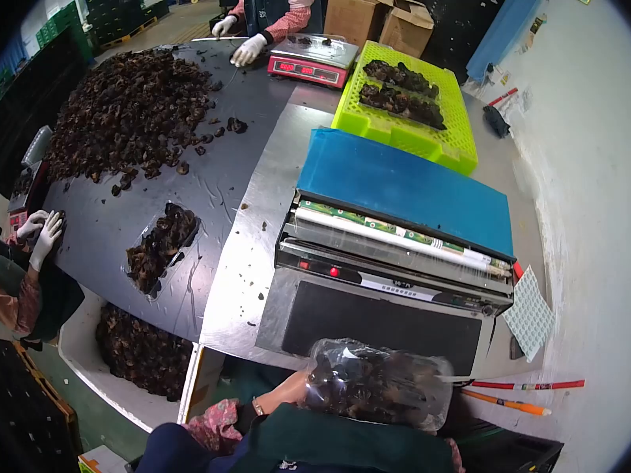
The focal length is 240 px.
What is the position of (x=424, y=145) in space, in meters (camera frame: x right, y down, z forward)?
(0.263, -0.222, 0.517)

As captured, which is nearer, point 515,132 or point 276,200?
point 276,200

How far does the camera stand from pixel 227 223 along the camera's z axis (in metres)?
0.56

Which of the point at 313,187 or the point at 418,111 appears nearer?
the point at 313,187

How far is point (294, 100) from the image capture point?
739 millimetres

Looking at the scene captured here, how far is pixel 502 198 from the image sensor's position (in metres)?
0.47

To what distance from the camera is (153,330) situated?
0.74 meters

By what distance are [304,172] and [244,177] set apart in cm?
24.7

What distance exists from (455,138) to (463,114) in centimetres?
15.6

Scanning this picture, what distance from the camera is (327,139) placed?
0.46m

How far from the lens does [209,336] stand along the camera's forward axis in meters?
0.46

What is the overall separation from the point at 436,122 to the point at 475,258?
33.1 centimetres

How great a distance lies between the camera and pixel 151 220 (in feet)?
1.70

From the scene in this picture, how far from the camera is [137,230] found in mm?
519

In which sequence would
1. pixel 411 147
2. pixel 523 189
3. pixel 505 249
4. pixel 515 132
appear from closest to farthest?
1. pixel 505 249
2. pixel 411 147
3. pixel 523 189
4. pixel 515 132

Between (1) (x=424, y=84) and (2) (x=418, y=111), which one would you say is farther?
(1) (x=424, y=84)

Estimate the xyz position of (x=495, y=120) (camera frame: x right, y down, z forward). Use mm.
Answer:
(816, -535, 781)

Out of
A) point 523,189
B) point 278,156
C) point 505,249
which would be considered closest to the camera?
point 505,249

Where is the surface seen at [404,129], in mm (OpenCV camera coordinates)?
(206, -251, 499)

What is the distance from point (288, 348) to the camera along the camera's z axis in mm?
373

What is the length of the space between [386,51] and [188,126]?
728mm

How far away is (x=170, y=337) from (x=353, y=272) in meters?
0.80

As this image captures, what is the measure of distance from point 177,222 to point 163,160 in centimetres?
24.6
